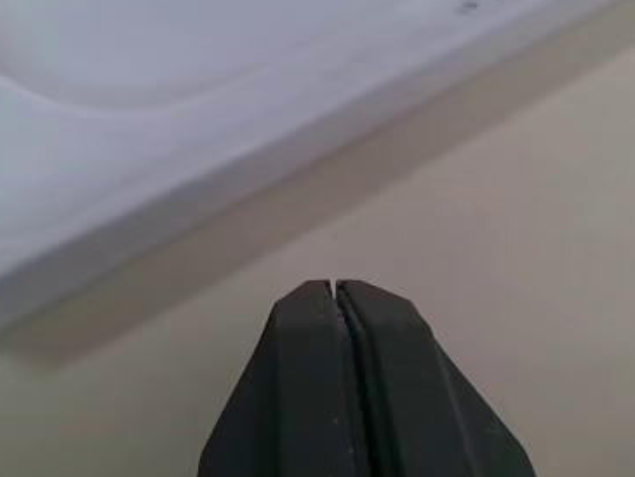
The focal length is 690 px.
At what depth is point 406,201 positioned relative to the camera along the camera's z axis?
0.126 m

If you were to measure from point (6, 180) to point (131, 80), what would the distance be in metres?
0.029

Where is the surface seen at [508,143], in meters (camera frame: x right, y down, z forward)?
(0.037, -0.018, 0.136)

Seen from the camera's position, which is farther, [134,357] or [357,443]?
[134,357]

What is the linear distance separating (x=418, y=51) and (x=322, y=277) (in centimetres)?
4.3

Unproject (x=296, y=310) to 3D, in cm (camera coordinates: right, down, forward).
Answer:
(-0.3, 0.9, 8.1)

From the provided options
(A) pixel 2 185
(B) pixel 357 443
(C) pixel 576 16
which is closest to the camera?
(B) pixel 357 443

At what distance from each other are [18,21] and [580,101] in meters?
0.109

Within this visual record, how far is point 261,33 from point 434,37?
0.032 metres

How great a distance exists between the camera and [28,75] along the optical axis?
113 mm

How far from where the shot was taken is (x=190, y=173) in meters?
0.103

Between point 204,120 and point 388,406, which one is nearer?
point 388,406

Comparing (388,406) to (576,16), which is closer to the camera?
(388,406)

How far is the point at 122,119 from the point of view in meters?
0.113

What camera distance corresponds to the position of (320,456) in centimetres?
6.1

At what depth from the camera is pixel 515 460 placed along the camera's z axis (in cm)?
6.6

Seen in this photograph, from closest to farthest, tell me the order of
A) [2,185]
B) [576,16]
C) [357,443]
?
[357,443] < [2,185] < [576,16]

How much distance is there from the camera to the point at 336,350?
0.240ft

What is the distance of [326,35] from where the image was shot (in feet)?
0.404

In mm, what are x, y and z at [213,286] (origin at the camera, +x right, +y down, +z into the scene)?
(-17, 8, 111)

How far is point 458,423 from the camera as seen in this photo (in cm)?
6.5
